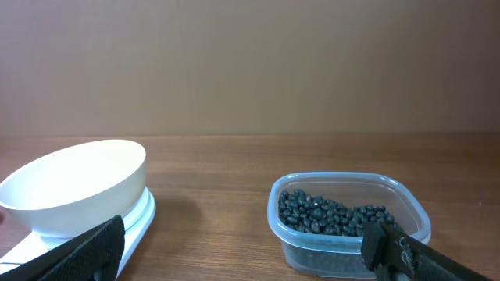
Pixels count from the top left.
**Question:** Suppose the picture is rotated 270 degrees clockwise. Is the bowl at (79, 186) then in the bottom or top half?
**Answer:** bottom

**Question:** Pushing the bowl at (79, 186) from its left side in the image, would it travel toward the middle or the edge of the photo?
**Answer:** the middle

